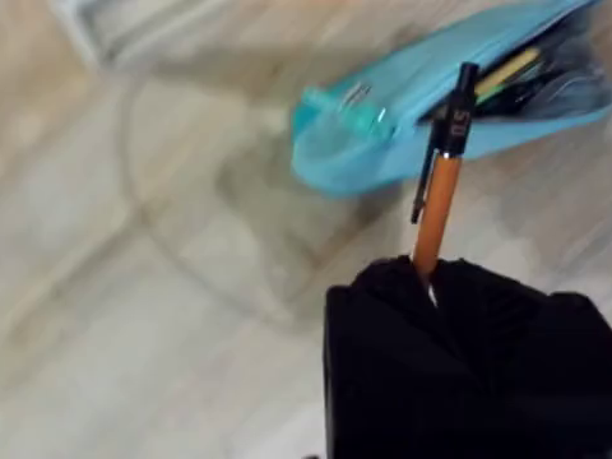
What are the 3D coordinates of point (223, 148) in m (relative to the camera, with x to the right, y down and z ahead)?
(-0.067, -0.066, 0.380)

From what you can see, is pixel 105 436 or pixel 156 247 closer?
pixel 156 247

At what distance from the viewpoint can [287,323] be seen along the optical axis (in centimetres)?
41.3

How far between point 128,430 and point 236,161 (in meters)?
0.263

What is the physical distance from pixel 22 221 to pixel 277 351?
238mm

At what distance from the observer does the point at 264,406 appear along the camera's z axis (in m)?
0.427

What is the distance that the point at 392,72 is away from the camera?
32.0 cm

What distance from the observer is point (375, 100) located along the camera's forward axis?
305mm

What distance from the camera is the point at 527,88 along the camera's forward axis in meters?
0.351

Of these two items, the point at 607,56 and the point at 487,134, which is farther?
the point at 607,56

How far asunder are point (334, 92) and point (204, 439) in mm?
328

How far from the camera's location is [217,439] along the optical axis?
1.410 feet

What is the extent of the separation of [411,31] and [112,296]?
0.330 metres

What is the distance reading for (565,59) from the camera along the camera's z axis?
0.347 m

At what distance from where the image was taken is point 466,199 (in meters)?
0.400

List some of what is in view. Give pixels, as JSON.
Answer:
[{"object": "orange pen", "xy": [436, 209]}]

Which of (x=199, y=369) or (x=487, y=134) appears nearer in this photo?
(x=487, y=134)

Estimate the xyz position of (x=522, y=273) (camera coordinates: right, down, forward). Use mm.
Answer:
(196, 40, 416)
